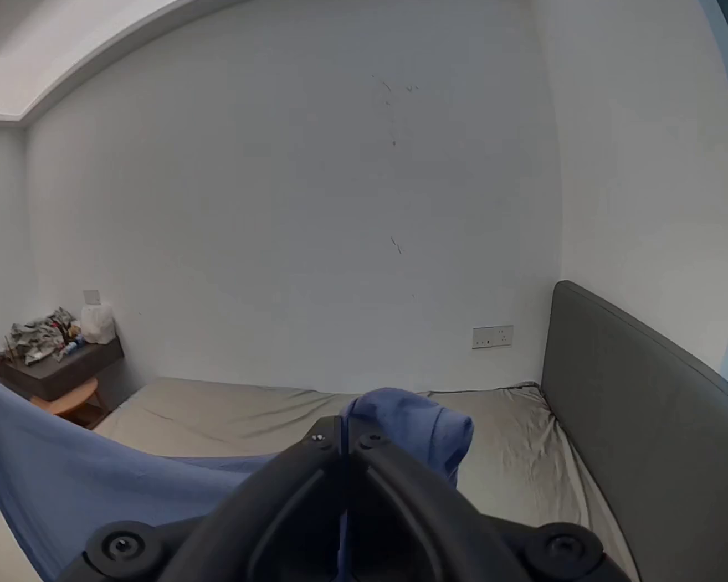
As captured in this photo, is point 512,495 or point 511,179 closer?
point 512,495

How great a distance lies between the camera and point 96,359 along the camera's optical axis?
130.3 cm

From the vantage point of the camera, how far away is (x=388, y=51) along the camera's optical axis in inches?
38.88

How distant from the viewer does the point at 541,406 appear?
112.2 centimetres

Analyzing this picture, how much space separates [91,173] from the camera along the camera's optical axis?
125.5 centimetres

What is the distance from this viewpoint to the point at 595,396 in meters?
0.779

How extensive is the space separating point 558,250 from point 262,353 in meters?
1.349

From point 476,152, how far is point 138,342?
193.7 centimetres

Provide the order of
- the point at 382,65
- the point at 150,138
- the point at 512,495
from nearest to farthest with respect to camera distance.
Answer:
the point at 512,495, the point at 382,65, the point at 150,138

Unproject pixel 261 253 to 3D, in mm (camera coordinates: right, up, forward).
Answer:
(-426, 154, 1257)

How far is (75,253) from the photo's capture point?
1.396 m

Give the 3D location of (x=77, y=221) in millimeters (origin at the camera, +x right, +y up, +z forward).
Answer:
(-1721, 420, 1339)

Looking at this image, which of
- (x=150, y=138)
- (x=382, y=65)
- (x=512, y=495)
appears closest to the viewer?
(x=512, y=495)

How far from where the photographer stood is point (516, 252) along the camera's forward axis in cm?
114.4

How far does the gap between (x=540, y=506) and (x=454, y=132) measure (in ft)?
4.167

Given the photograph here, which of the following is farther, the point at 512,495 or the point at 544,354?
the point at 544,354

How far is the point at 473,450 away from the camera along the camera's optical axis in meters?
0.960

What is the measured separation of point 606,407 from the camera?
0.709m

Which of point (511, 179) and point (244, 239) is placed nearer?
point (511, 179)

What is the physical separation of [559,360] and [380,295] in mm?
760

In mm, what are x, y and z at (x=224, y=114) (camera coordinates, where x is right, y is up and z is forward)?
(-582, 754, 1115)

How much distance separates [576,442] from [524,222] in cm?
82.7

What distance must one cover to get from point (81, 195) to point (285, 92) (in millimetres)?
1388
